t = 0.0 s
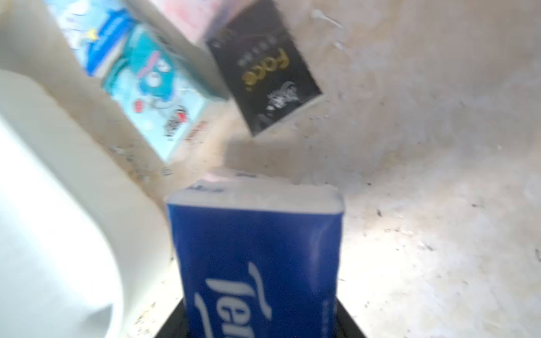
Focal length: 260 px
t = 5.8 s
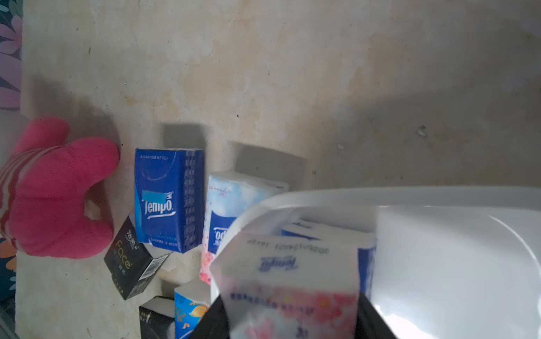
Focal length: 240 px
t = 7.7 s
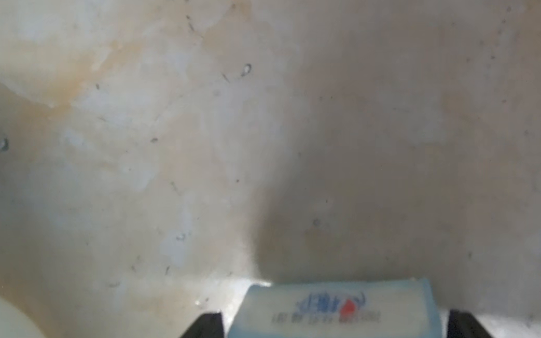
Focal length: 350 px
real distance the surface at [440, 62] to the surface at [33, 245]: 5.6 in
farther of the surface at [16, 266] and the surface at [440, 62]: the surface at [16, 266]
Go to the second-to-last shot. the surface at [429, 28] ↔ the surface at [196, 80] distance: 6.4 in
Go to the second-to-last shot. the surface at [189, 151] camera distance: 7.1 in
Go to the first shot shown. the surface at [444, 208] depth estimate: 5.9 in
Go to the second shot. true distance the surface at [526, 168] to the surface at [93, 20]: 14.5 in
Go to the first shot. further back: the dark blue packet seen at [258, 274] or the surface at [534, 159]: the surface at [534, 159]
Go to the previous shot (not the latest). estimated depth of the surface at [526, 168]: 4.2 in
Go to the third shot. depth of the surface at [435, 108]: 3.6 in
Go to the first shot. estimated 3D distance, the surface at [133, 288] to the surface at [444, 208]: 7.0 in
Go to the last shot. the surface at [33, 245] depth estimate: 5.3 in
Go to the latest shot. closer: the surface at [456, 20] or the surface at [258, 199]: the surface at [456, 20]
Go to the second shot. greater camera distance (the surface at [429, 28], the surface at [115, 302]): the surface at [115, 302]
